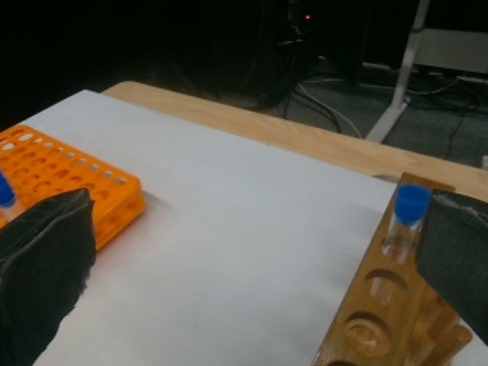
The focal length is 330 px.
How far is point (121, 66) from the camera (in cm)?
151.1
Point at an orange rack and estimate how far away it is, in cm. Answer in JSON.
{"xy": [46, 168], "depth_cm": 36.5}
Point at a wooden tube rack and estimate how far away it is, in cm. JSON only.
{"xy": [395, 327], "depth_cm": 16.3}
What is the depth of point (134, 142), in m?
0.475
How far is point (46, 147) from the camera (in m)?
0.410
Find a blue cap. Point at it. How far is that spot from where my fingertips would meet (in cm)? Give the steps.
Where the fingertips would meet: at (246, 201), depth ≈ 11.2 cm
Blue cap: at (412, 194), depth ≈ 17.7 cm
Forward = object depth - fingertip depth = 17.7 - 11.2 = 6.5 cm
Right of the fingertips ≈ 9.4 cm
Down from the fingertips ≈ 0.0 cm
Distance = √(forward² + right² + down²) = √(6.5² + 9.4² + 0.0²) = 11.4 cm
